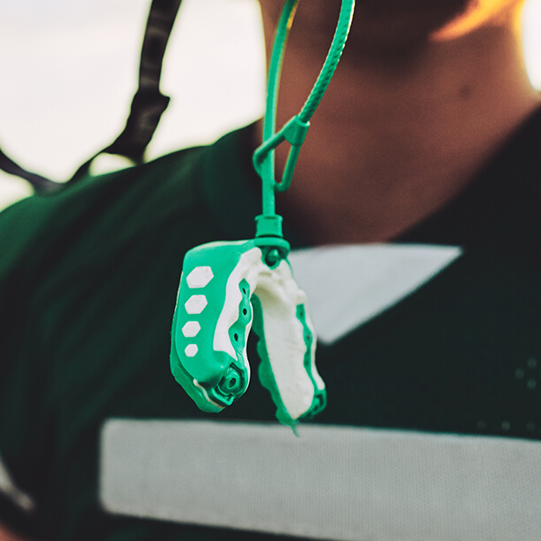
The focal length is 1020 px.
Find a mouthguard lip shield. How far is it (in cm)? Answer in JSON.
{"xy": [230, 323], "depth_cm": 36.8}
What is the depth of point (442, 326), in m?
0.54
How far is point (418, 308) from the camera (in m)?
0.54
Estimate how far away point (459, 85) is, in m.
0.54
